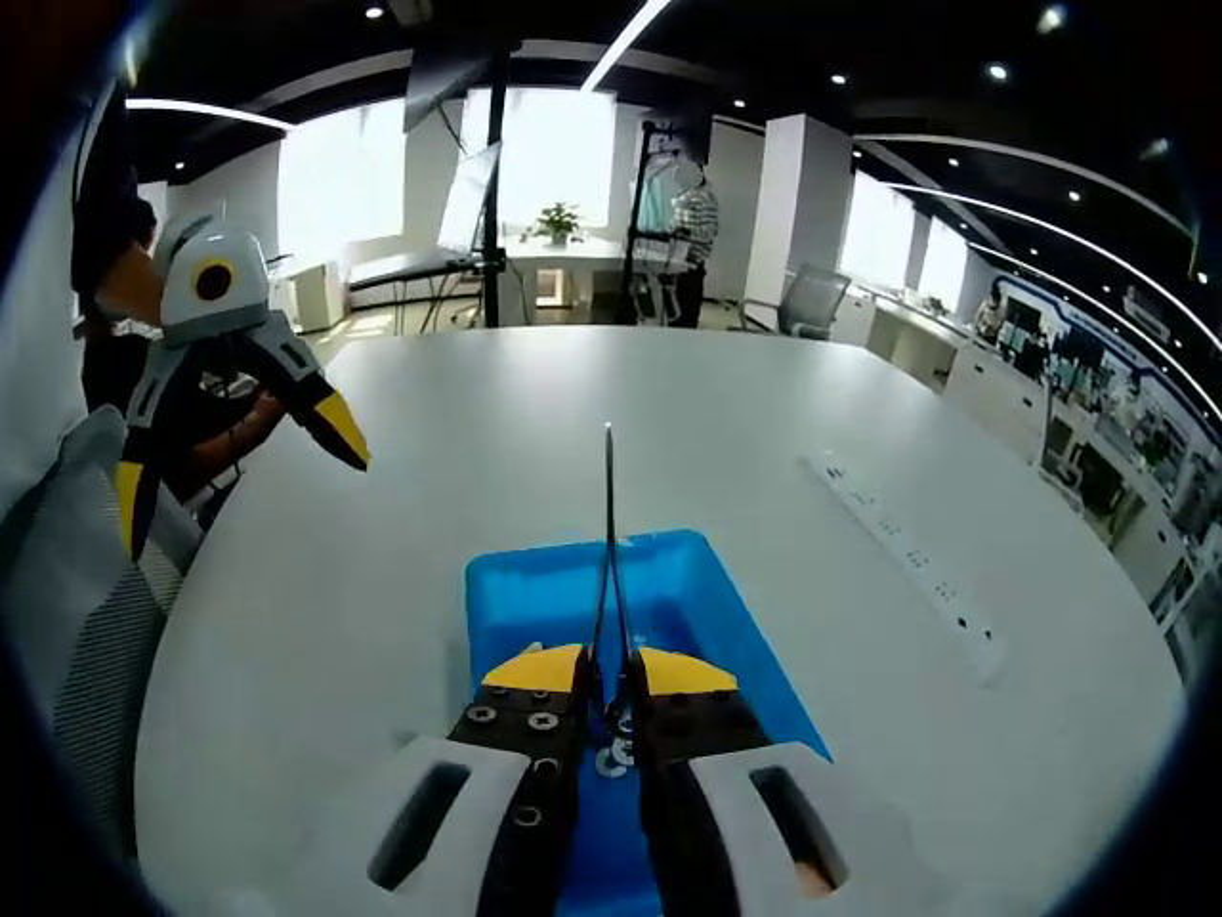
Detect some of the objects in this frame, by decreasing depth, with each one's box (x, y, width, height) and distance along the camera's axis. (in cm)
white cabinet: [292, 262, 54, 70]; 283.7 cm
green potted plant: [533, 203, 46, 43]; 264.4 cm
white cabinet: [831, 296, 45, 50]; 245.1 cm
white desk: [498, 237, 189, 90]; 230.0 cm
white desk: [831, 290, 143, 100]; 228.6 cm
gray office chair: [739, 266, 111, 74]; 213.0 cm
blue plastic tray: [466, 531, 365, 386]; 21.9 cm

